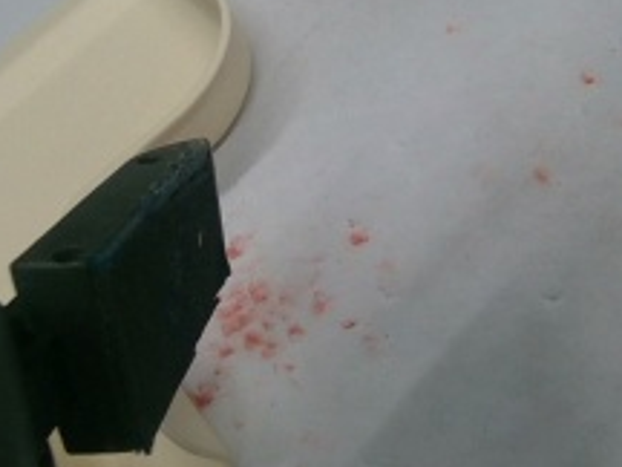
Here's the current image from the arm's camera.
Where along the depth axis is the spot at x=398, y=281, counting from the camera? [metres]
0.143 metres
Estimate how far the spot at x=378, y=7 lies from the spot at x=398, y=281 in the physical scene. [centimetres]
8.6 centimetres
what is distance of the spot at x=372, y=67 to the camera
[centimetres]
17.2 centimetres
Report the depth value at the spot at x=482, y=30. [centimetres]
16.3 centimetres
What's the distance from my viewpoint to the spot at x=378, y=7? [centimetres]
18.1 centimetres
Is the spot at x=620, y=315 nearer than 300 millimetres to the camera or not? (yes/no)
yes
